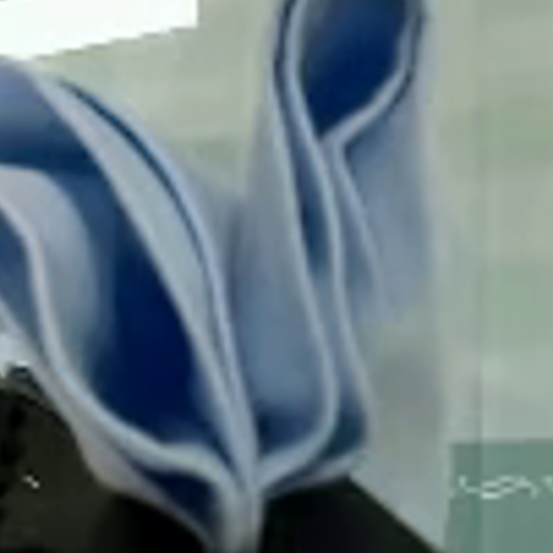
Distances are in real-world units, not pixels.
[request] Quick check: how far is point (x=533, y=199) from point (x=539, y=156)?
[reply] 2.0 cm.
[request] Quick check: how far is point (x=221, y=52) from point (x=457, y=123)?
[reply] 13.1 cm.
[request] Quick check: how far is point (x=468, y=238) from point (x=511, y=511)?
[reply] 11.5 cm.
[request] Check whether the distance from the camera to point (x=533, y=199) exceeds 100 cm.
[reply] No.
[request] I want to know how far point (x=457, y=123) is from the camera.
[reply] 55.3 cm.
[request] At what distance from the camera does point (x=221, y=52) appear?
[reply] 61.6 cm.
